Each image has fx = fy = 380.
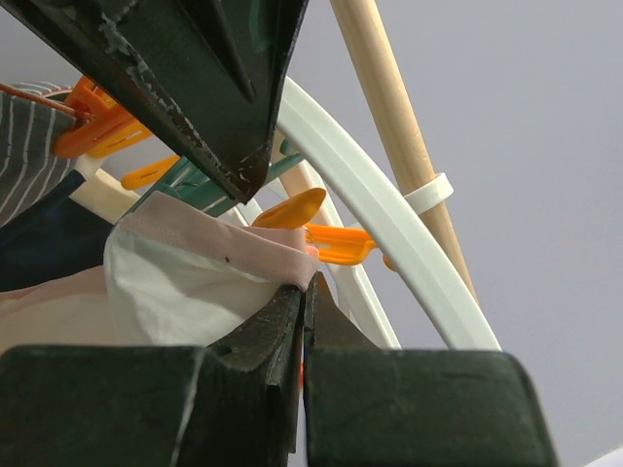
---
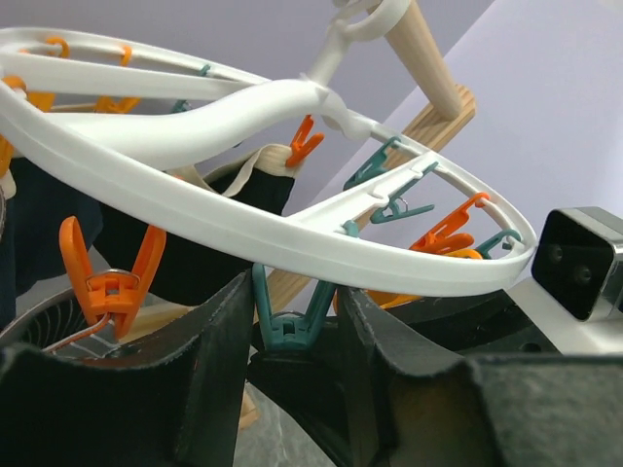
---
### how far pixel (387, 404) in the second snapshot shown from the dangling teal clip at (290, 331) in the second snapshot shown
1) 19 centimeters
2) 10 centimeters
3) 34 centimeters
2)

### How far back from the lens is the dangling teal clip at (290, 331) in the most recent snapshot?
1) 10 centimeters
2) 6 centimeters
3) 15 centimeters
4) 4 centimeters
3)

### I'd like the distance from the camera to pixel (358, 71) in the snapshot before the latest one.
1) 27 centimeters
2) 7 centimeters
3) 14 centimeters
1)

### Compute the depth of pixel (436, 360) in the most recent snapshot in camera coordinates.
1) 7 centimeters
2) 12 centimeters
1)

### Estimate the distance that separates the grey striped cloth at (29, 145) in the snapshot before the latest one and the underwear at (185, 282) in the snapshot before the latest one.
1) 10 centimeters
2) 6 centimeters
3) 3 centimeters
1)

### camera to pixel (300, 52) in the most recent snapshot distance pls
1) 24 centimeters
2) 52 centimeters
2)

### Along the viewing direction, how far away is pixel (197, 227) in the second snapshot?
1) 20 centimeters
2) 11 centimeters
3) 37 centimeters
2)

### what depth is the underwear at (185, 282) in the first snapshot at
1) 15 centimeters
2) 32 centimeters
1)

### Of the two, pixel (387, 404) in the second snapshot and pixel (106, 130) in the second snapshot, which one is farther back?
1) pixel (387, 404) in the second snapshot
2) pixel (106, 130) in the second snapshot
2)

